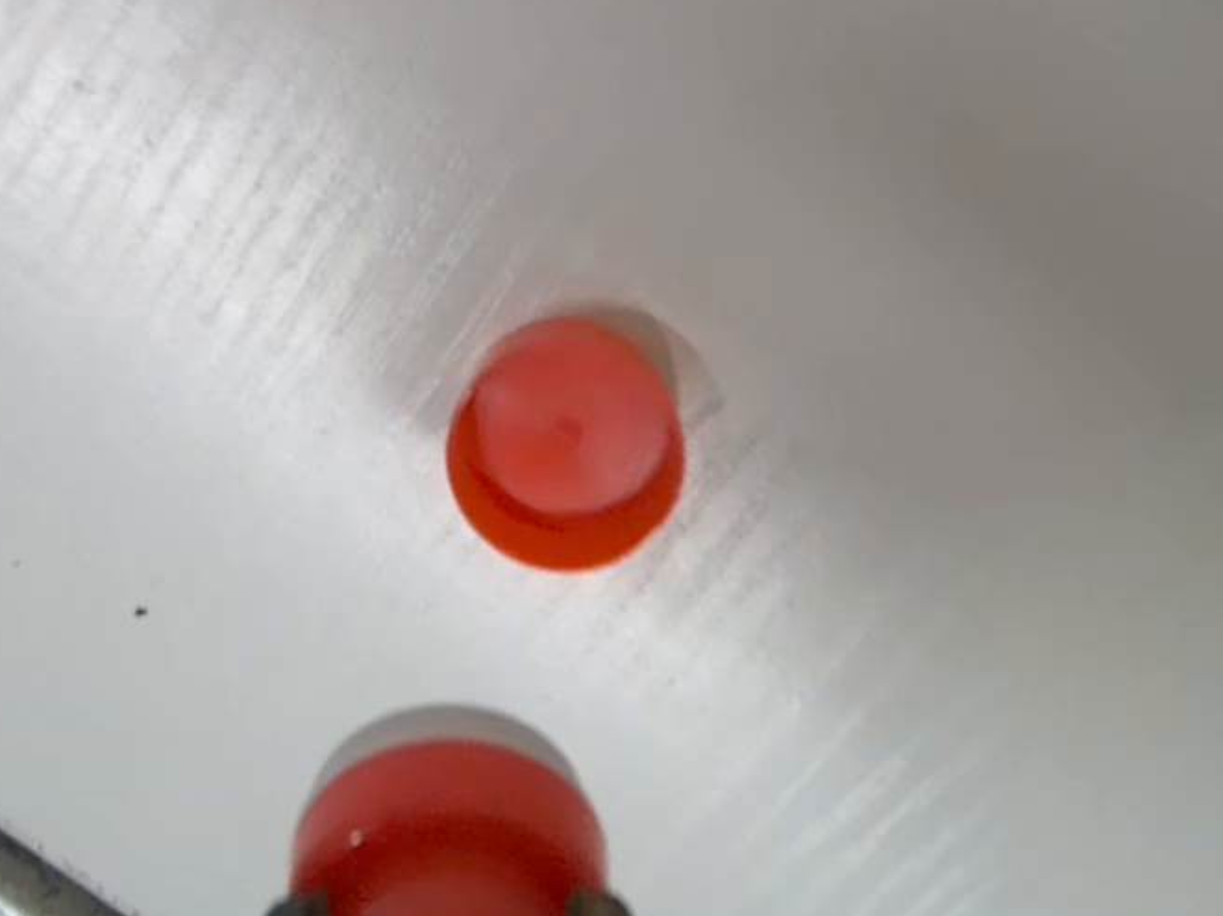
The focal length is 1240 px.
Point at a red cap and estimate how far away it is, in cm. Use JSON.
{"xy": [570, 452], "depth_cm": 14.2}
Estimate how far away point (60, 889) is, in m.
0.175
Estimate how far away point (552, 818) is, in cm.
9.4
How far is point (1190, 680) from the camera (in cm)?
15.0
